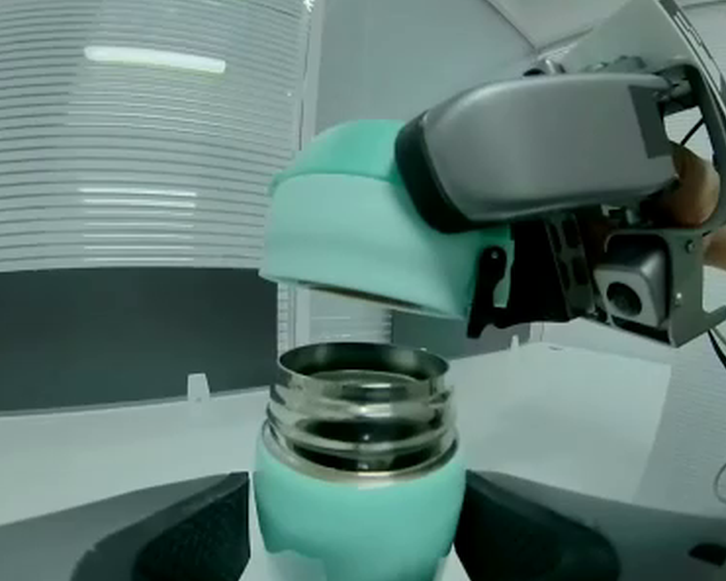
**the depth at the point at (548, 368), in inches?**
30.4

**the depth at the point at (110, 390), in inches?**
16.1

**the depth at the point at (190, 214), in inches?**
20.3

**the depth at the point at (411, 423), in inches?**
2.3

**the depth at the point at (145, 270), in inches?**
17.8

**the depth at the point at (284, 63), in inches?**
23.9

